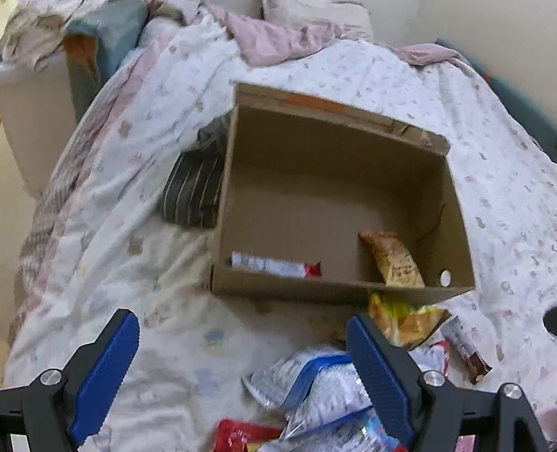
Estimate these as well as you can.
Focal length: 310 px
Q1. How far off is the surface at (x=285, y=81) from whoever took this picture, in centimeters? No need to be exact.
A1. 69 cm

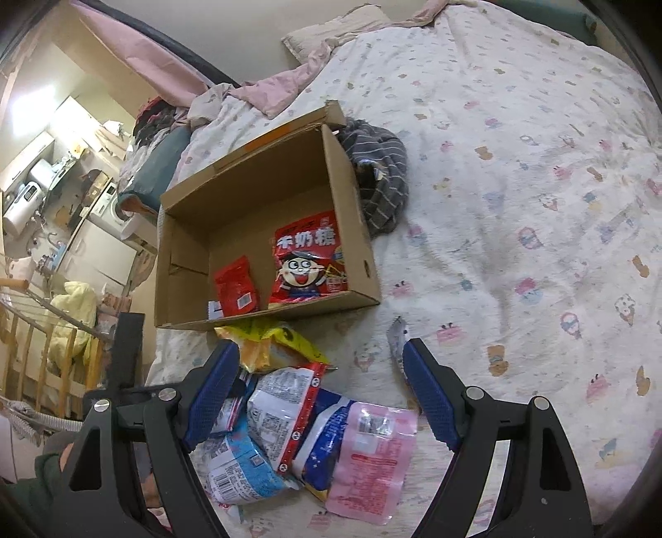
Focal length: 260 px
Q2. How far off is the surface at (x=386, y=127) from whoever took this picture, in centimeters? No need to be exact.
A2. 38 cm

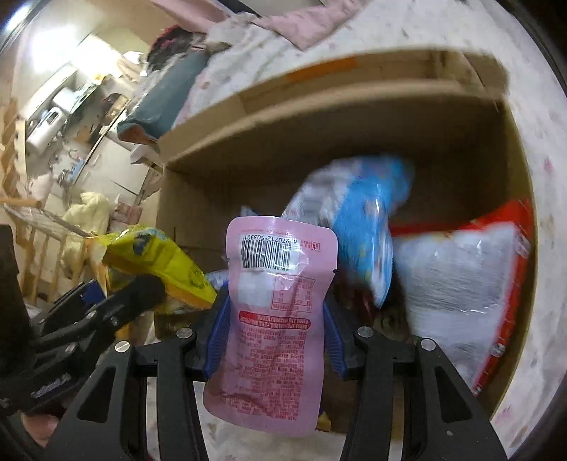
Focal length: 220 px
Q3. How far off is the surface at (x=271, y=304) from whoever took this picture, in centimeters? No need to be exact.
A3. 10 cm

